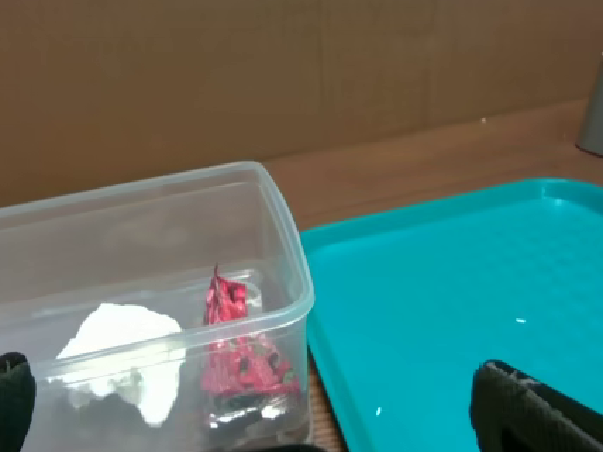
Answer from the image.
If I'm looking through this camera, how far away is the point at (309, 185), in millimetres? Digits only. 542
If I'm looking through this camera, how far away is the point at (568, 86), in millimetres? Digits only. 681
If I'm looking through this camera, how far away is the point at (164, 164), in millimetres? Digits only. 592
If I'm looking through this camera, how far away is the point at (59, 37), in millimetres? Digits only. 489
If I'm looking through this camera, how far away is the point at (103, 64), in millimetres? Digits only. 513
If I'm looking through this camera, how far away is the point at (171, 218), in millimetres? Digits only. 354
